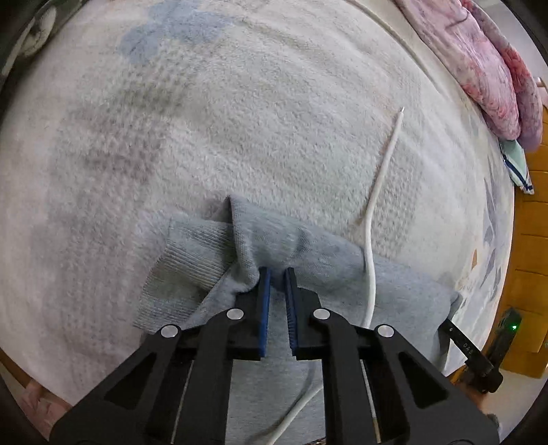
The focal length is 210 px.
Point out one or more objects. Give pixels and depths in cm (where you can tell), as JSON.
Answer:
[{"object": "ribbed cuff", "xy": [185, 270], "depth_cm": 10.3}, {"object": "pink quilt", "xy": [480, 62]}, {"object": "grey-blue sweatshirt", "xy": [291, 246], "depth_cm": 11.8}, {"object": "fluffy white blanket", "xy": [240, 120], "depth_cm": 13.1}, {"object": "white cable", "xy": [368, 240]}]

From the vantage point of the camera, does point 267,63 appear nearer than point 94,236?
No

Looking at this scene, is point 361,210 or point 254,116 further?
point 361,210

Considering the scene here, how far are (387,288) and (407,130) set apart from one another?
6.71 inches

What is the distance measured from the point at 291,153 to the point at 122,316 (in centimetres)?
17.6

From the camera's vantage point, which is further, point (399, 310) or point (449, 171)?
point (449, 171)

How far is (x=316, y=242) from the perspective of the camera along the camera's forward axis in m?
0.12

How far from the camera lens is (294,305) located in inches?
3.33

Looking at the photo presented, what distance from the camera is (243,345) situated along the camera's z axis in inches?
2.45

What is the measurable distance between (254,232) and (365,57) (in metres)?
0.22

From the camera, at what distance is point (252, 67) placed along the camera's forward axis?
0.13m

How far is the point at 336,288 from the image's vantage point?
13.4 cm

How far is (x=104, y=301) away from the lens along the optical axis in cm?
10.9

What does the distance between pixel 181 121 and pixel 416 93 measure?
0.28 metres

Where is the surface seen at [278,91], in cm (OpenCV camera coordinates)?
(0.4, -9.8, 13.7)

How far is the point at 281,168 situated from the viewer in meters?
0.14

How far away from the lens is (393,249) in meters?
0.18

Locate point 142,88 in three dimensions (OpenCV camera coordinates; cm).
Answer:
(-9.4, -9.5, 10.6)
